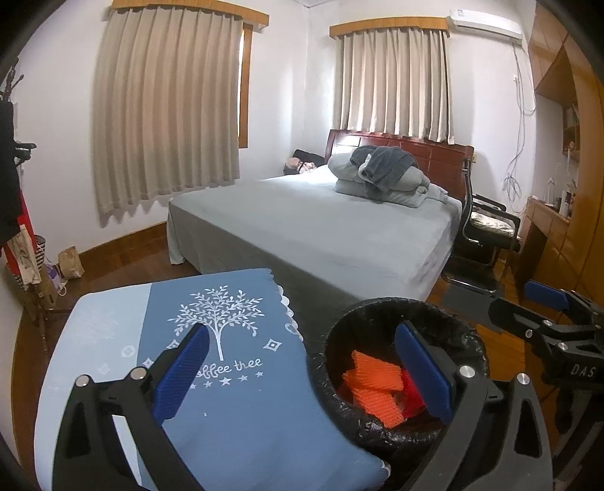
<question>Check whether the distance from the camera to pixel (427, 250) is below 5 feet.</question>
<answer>Yes</answer>
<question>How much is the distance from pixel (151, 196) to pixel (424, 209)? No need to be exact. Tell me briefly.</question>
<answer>Around 7 feet.</answer>
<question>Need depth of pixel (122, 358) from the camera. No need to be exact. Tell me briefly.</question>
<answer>It's roughly 1 foot from the lens.</answer>
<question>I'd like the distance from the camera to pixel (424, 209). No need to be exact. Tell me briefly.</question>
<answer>Around 5 feet.</answer>
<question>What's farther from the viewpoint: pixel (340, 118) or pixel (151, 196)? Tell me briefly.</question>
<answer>Pixel (340, 118).</answer>
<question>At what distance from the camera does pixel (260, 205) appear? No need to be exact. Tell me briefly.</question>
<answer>I'd say 4 feet.</answer>
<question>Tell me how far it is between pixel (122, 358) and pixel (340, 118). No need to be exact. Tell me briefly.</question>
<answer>Around 10 feet, point to point.</answer>
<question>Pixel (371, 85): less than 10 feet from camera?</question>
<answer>Yes</answer>
